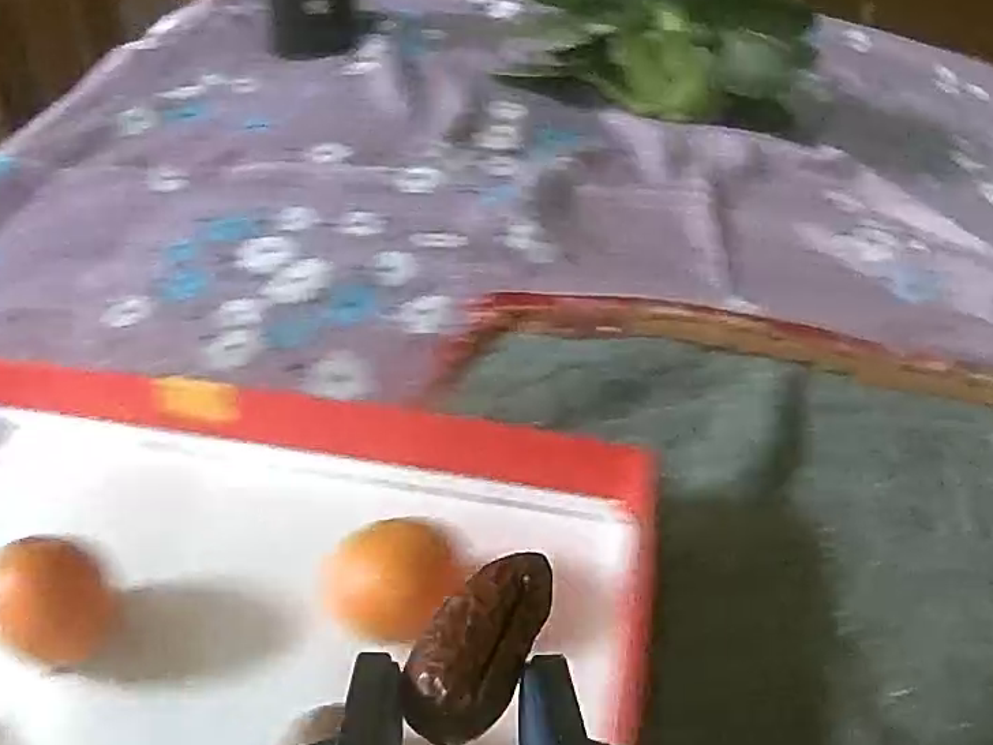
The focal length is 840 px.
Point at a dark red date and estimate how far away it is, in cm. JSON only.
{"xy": [468, 661], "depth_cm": 11.7}
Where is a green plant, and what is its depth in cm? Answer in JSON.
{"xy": [673, 19], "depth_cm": 37.7}
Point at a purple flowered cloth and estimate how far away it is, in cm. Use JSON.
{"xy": [248, 217], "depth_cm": 35.6}
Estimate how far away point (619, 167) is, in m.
0.388
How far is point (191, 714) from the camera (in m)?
0.193
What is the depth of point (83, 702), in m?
0.194
